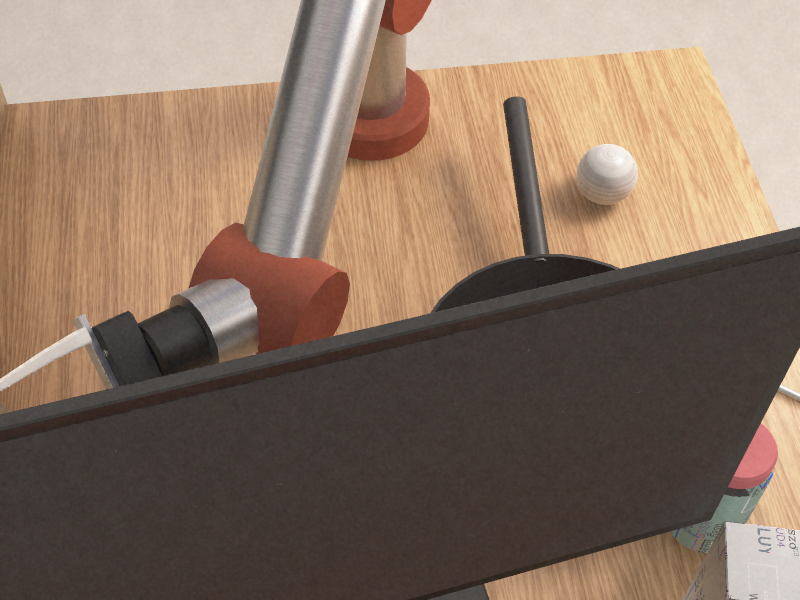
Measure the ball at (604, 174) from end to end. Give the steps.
Physical span ≈ 5.5 cm
Opposite edges: (576, 174), (637, 174)
Span in pixels = 637 - 576 = 61 px
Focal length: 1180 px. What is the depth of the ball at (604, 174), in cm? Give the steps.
Distance from the camera = focal length · physical span / span in pixels = 1180 · 5.5 / 61 = 106.4 cm
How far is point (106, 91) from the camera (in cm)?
223.4
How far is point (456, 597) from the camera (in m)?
0.88
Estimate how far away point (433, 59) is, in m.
2.30
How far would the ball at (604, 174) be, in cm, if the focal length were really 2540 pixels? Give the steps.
Distance from the camera = focal length · physical span / span in pixels = 2540 · 5.5 / 61 = 229.0 cm
